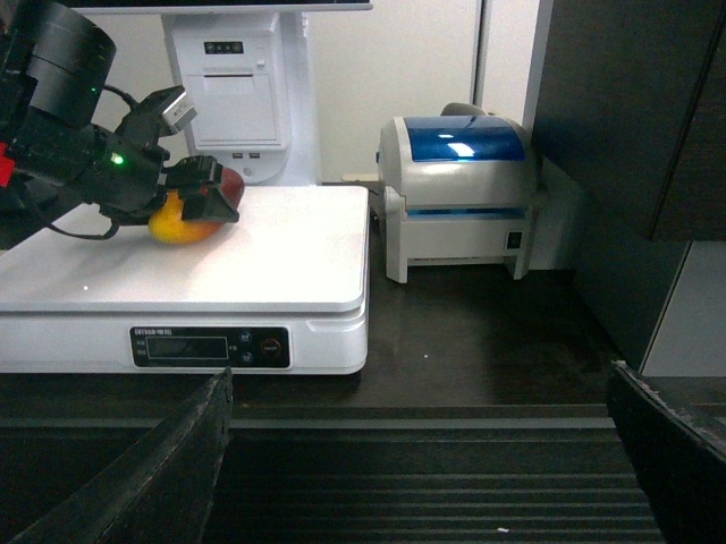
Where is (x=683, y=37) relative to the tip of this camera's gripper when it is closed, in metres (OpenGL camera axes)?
(0.164, 0.159, -0.153)

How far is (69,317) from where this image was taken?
0.37 meters

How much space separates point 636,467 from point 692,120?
9.42 inches

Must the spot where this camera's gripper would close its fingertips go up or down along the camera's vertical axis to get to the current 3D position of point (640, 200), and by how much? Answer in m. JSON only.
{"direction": "up", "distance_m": 0.076}

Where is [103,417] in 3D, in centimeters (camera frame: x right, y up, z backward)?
(-22.1, -11.2, -37.8)

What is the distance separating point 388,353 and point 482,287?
17.1cm

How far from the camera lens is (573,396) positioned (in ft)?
1.28

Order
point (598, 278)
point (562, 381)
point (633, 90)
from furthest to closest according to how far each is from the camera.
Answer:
point (598, 278)
point (562, 381)
point (633, 90)

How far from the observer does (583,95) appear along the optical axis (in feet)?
1.24

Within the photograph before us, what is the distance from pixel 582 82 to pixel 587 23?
0.147 ft

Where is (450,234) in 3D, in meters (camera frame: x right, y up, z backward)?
(0.090, 0.055, -0.525)

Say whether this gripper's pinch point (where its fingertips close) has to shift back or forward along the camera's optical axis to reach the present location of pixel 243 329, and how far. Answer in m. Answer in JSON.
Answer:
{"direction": "forward", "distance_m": 0.266}

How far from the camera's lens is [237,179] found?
1.519 ft

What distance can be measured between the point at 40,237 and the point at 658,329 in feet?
1.95

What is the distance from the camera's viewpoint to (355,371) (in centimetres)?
42.0

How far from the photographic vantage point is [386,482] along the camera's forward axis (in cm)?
42.3

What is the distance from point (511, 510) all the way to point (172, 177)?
1.446 ft

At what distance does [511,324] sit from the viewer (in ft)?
1.59

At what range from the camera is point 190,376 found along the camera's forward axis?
1.338 ft

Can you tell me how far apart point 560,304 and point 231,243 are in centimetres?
36.3

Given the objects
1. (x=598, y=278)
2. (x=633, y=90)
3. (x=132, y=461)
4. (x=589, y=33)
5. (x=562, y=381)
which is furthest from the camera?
(x=598, y=278)

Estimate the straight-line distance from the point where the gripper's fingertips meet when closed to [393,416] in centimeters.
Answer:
30.1

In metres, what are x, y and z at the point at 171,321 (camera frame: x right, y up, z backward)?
(-0.160, -0.031, -0.367)

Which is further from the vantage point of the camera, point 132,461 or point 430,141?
point 430,141

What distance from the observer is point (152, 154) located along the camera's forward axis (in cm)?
38.7

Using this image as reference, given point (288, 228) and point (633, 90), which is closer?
point (633, 90)

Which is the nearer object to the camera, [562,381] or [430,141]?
[562,381]
